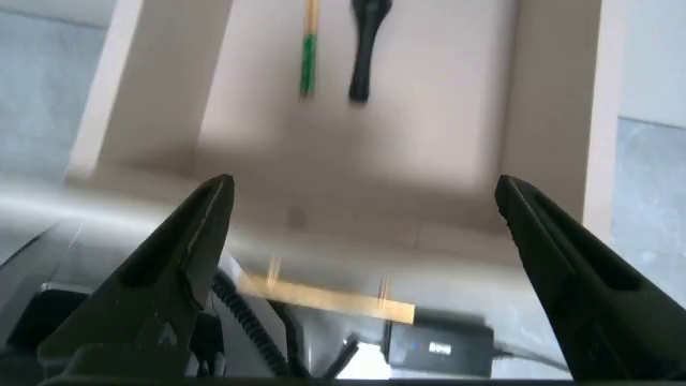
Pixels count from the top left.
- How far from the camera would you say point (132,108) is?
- 262 millimetres.
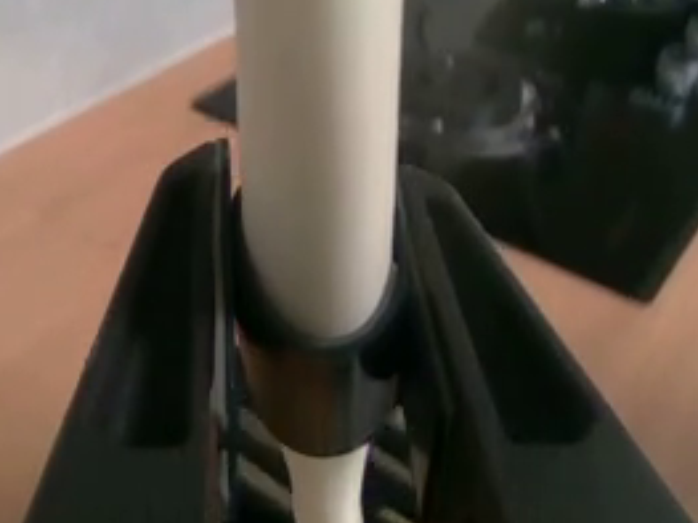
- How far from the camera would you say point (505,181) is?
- 653 millimetres.
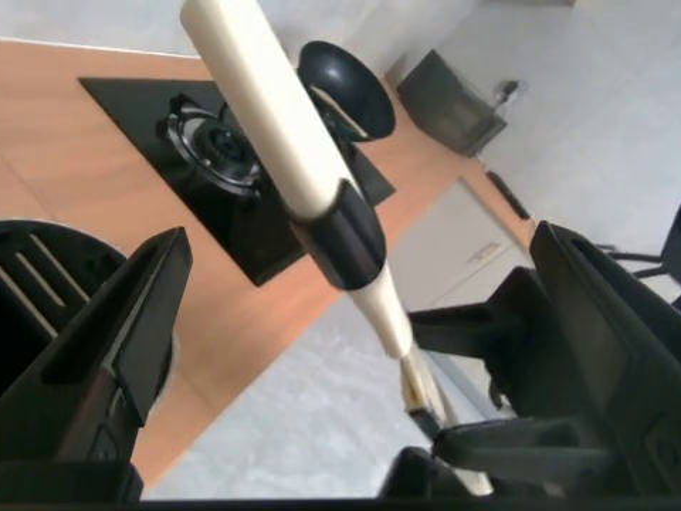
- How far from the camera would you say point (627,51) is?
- 1689 millimetres.
